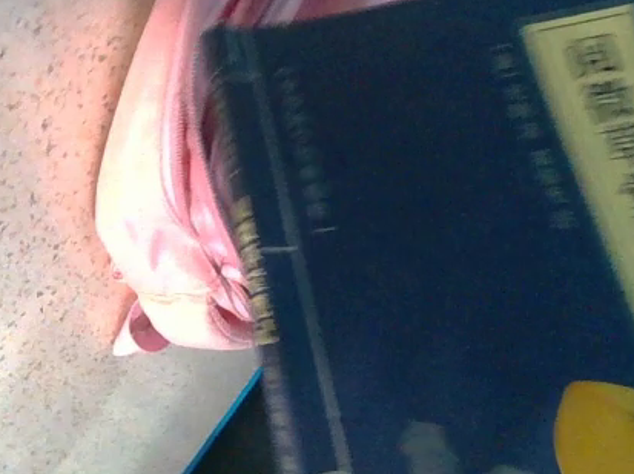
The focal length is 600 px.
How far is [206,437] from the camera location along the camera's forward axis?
27.70 inches

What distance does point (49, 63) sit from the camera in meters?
0.205

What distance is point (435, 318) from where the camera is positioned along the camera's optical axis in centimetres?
14.8

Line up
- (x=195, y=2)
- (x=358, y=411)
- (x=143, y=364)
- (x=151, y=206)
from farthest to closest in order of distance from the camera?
(x=143, y=364) > (x=151, y=206) > (x=195, y=2) > (x=358, y=411)

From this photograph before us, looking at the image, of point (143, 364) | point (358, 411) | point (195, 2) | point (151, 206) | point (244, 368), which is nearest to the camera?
point (358, 411)

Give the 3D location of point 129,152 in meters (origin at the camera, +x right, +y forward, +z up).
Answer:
(-0.077, 0.237, 0.035)

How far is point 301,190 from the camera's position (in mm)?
153

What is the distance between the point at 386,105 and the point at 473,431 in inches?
3.26

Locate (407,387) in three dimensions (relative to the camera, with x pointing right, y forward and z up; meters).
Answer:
(0.020, 0.144, -0.035)

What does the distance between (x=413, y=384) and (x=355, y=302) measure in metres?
0.023

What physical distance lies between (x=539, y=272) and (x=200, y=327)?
0.689 ft

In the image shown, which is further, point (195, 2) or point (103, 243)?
point (103, 243)

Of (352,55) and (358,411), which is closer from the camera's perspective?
(358,411)

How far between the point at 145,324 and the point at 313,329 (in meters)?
0.231

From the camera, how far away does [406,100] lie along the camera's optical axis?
0.161 metres

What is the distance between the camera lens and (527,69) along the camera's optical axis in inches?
6.50

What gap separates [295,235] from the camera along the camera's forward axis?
0.493 ft

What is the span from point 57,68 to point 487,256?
6.42 inches

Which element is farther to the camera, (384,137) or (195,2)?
(195,2)

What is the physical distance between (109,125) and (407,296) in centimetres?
16.6

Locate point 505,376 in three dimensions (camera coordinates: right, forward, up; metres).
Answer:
(0.043, 0.146, -0.032)

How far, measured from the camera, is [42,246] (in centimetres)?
25.7

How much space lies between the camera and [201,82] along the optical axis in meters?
0.220
